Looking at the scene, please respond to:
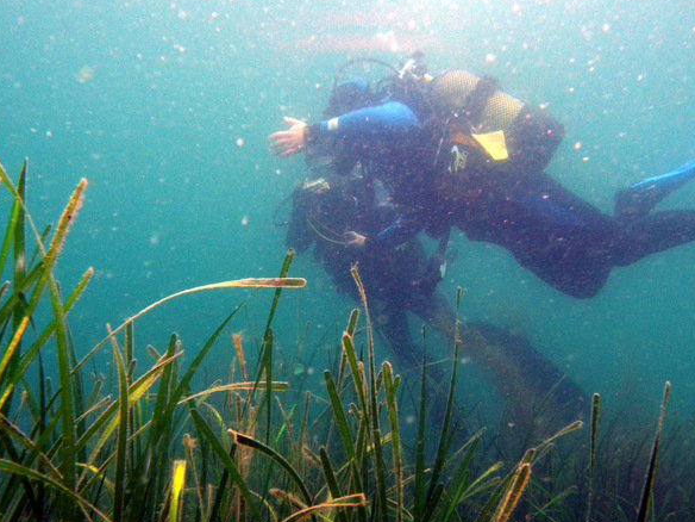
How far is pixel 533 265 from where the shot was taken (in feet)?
15.7

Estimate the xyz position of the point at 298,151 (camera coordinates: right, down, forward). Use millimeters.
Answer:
(-583, -1344, 4725)

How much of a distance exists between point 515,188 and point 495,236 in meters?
0.63

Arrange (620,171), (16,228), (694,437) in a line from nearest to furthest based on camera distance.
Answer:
(16,228), (694,437), (620,171)

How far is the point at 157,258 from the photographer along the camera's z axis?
197 ft

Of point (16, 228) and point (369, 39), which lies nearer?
point (16, 228)

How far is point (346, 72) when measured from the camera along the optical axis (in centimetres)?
3340

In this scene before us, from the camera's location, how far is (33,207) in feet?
179

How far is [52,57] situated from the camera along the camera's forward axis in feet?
144

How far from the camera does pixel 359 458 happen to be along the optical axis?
738mm

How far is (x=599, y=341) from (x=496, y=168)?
6692cm

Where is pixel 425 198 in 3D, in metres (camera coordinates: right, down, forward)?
(0.99, -0.76, 4.50)

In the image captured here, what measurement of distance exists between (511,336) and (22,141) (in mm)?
66765

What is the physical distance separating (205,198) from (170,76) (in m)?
18.3

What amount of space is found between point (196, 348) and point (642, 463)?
1113 inches

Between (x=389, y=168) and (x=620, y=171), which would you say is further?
(x=620, y=171)

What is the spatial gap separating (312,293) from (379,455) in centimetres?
3648

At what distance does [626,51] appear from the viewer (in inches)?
1732

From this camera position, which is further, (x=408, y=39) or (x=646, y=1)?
(x=408, y=39)

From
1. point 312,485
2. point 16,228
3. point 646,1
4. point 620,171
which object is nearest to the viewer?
point 16,228

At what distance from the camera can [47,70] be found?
4549cm

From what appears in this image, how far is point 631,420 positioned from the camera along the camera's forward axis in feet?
22.7

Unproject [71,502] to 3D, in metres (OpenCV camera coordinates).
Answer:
(-0.42, 0.37, 0.57)
